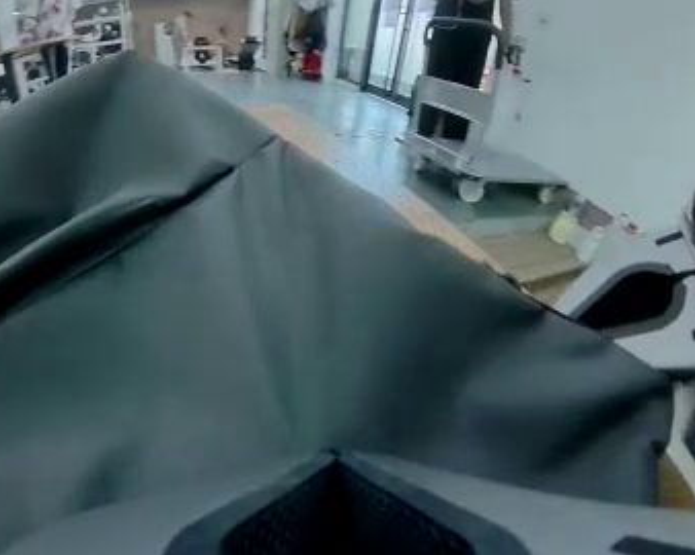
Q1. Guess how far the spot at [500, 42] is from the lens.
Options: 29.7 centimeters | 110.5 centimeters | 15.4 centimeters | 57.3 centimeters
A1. 110.5 centimeters

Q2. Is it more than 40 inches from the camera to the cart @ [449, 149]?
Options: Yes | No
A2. Yes

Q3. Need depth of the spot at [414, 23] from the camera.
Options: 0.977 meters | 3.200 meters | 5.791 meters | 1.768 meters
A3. 3.200 meters

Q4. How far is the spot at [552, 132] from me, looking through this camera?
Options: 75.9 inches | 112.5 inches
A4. 75.9 inches

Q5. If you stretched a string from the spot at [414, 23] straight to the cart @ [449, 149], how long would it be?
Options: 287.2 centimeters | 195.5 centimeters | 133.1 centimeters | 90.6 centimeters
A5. 287.2 centimeters

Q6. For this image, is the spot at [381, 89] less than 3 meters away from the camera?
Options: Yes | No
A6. No

